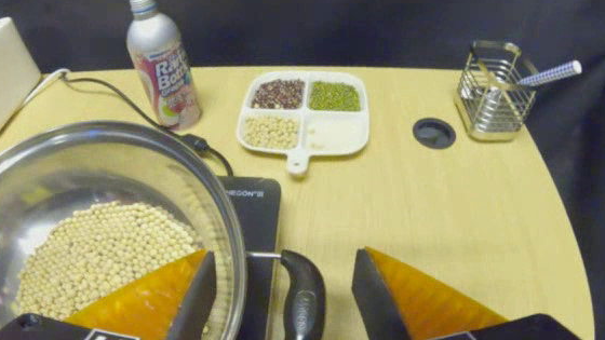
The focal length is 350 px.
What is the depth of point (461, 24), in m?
0.550
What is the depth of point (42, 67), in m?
0.697
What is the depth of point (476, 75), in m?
0.363
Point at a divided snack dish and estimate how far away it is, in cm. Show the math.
Location: (335, 130)
Edges: (238, 123), (368, 123)
Apparent size = 368 − 238 = 130 px
Actual size ≈ 15.8 cm
Depth = focal length × actual size ÷ apparent size = 350 × 15.8 ÷ 130 = 42.5 cm
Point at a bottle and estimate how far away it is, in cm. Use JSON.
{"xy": [152, 32], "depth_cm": 35.2}
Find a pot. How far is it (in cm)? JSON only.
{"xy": [94, 162], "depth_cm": 26.7}
